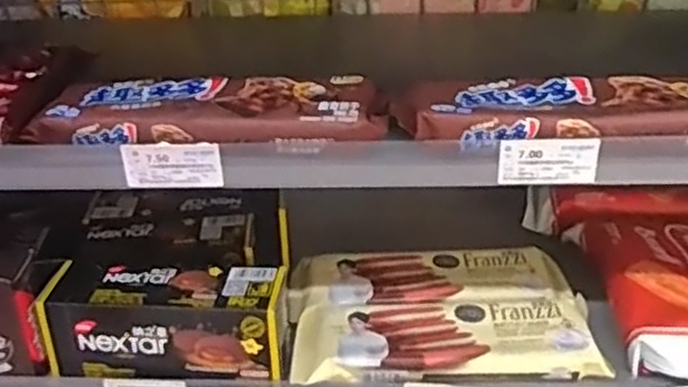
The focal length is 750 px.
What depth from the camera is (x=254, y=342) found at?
1.632 ft

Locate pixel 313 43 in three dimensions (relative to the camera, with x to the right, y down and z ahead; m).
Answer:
(-0.031, -0.150, 0.739)

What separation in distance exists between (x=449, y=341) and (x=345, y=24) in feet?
1.132

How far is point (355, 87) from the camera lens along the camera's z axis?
0.443 metres

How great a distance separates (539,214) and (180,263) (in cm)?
30.9

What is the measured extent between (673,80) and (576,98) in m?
0.064

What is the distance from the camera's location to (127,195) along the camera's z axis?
620 millimetres

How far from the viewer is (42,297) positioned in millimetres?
504

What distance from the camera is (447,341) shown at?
1.690ft

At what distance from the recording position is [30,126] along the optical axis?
1.422 ft

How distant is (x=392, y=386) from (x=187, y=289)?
15.1 cm

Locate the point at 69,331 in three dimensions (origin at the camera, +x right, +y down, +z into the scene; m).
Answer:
(-0.186, 0.093, 0.506)

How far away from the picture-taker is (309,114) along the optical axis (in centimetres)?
41.9

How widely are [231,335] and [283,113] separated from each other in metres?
0.160

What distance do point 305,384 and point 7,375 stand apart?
0.207 meters

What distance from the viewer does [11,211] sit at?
2.198 ft

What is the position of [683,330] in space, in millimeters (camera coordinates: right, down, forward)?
(215, 87, 494)

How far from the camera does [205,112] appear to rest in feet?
1.404
